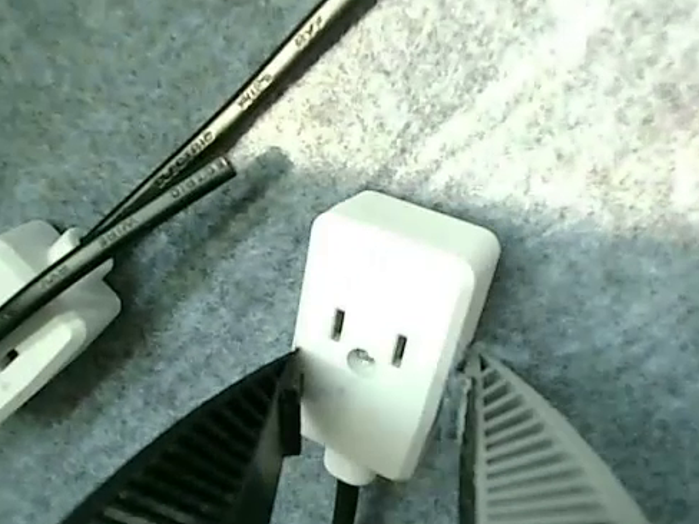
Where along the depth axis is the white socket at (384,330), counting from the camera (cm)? It's about 12.0 centimeters away.
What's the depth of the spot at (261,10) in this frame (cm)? Its depth is about 12.1 centimeters.
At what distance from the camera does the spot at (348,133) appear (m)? Maybe 0.124 meters.
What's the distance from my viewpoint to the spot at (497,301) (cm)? Approximately 13.0 centimeters.
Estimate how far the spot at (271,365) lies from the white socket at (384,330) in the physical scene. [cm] Somewhere around 2.2 centimeters.
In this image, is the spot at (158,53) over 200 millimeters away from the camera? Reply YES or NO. NO
